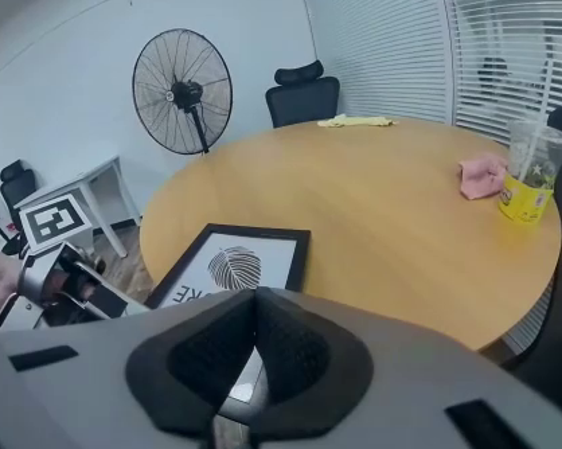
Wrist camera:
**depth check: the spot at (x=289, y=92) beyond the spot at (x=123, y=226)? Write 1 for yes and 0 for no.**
0

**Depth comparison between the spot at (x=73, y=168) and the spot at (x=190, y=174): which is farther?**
the spot at (x=73, y=168)

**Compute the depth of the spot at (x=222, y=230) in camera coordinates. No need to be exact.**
about 29 cm

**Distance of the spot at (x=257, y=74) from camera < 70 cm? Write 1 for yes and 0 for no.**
0

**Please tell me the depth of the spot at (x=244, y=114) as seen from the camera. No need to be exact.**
about 151 cm

